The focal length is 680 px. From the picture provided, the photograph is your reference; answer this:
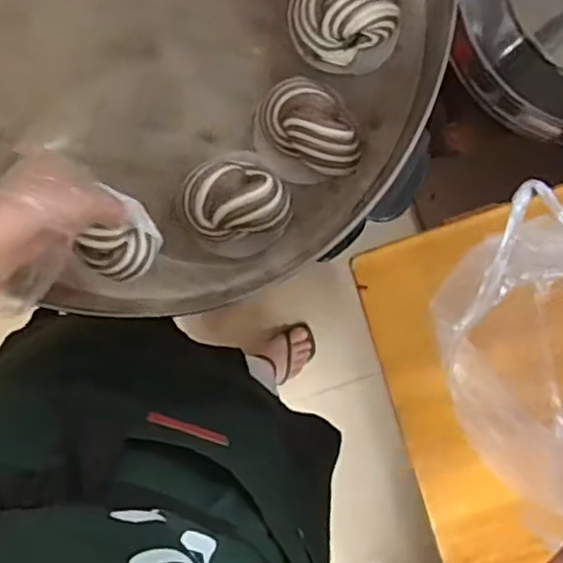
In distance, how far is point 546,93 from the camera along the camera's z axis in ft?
3.35

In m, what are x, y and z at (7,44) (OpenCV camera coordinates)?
(-0.239, -0.206, 0.597)

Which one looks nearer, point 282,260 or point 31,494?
point 31,494

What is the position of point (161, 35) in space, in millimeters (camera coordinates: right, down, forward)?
(-106, -217, 603)

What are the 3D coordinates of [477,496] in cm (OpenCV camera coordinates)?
(18.7, 20.5, 64.4)

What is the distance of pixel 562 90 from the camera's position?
1.01m

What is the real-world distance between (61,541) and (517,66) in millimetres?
960

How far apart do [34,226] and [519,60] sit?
817mm

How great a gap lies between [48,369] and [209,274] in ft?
0.56

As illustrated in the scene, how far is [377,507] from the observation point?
1.56 meters

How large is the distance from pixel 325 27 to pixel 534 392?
0.39 m

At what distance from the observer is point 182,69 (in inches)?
24.02

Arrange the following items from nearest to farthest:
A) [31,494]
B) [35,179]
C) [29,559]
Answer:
[29,559] → [31,494] → [35,179]

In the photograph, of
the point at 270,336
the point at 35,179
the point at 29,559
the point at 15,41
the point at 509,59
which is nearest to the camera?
the point at 29,559

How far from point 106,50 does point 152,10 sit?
0.170 ft

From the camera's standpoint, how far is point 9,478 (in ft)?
1.42

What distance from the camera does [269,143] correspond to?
61.5 cm

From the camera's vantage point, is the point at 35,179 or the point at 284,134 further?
the point at 284,134

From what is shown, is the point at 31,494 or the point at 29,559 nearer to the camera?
the point at 29,559

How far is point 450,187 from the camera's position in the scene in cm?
131.2

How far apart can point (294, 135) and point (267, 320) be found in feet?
2.89

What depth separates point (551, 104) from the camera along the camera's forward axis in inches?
40.44

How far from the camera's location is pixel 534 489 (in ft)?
1.75
